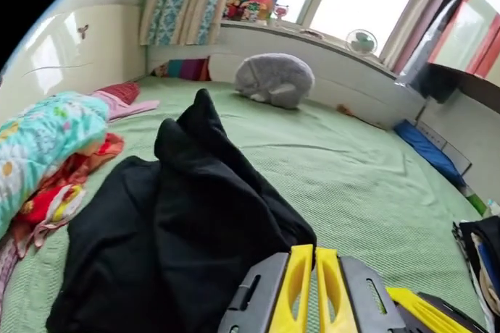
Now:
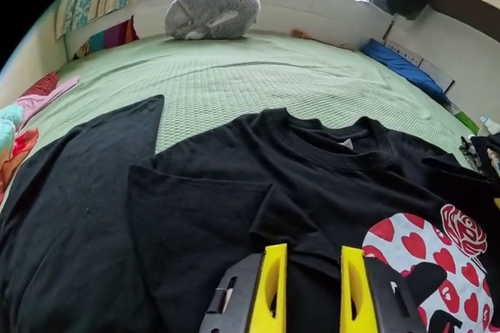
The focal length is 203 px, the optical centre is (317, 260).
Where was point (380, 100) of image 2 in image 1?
[390, 188]
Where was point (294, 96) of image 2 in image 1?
[321, 184]
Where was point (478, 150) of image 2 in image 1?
[464, 234]
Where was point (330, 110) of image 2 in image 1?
[345, 198]
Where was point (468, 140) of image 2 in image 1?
[457, 224]
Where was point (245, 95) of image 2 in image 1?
[287, 179]
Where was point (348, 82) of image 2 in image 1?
[368, 170]
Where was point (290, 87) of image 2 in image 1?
[320, 176]
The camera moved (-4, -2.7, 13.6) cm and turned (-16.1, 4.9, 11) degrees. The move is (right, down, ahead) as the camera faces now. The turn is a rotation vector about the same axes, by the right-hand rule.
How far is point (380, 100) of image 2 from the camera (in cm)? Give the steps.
Same point in image 1: (390, 188)
Lens distortion: too large to triangulate
Estimated depth ≈ 43.2 cm
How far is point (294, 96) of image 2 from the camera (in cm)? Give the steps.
Same point in image 1: (321, 184)
Lens distortion: too large to triangulate
Estimated depth ≈ 29.8 cm
